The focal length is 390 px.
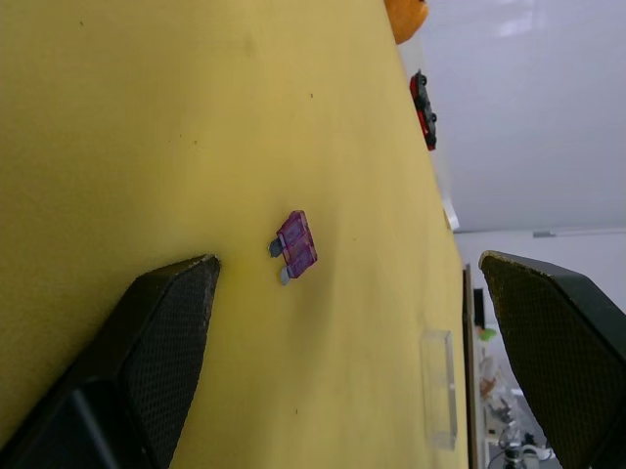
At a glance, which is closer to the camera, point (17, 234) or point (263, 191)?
point (17, 234)

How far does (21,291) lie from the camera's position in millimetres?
61

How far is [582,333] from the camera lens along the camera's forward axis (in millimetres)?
62

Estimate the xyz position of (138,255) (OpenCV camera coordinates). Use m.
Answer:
(-0.037, 0.005, 0.081)

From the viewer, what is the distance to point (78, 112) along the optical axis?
0.072 metres

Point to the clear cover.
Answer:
(438, 387)

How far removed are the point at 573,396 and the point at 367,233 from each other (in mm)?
163

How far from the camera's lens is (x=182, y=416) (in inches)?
2.85

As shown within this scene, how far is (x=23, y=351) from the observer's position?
0.061m

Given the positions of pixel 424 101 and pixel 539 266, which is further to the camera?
pixel 424 101

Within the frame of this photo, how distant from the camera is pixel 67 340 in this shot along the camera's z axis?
66mm

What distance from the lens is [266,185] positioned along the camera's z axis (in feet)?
0.419

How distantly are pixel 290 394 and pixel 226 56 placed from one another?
0.354 feet

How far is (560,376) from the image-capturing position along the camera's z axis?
66 mm

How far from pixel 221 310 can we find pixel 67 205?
0.044 metres

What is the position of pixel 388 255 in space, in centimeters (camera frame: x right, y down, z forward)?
(5.2, 1.5, 26.4)

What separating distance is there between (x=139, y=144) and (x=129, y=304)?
37mm

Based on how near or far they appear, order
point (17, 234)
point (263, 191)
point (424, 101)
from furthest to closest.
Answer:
point (424, 101), point (263, 191), point (17, 234)
